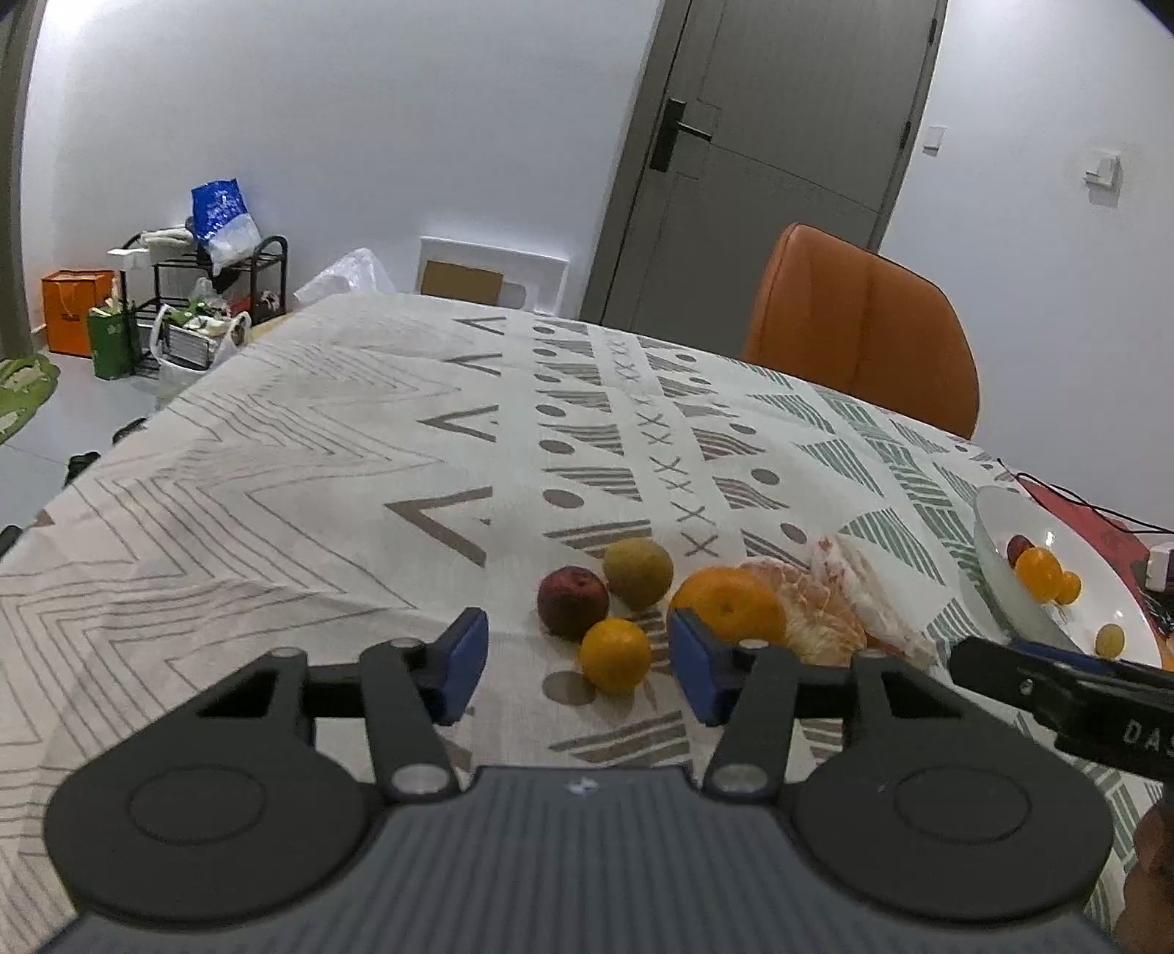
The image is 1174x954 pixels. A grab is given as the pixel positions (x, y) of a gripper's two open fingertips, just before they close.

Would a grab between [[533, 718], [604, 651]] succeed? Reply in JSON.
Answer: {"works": false, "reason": "finger_hits_object"}

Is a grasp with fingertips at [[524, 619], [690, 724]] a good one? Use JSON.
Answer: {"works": false, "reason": "blocked"}

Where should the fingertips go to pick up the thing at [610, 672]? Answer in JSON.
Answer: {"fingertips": [[553, 669], [664, 652]]}

